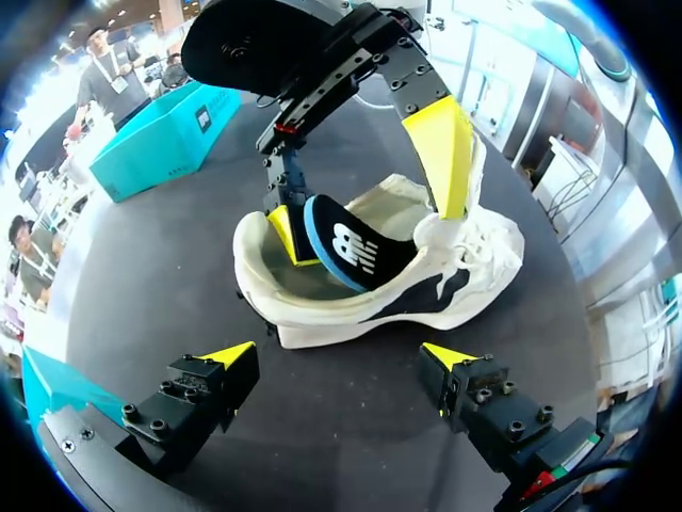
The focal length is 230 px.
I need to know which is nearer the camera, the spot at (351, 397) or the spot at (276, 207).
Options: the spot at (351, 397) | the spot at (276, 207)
the spot at (276, 207)
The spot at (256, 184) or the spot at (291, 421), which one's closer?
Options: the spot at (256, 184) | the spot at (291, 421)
the spot at (291, 421)
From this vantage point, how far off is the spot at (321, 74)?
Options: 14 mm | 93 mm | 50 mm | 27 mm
93 mm
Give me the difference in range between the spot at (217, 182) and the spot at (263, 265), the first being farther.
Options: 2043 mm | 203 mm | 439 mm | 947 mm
203 mm
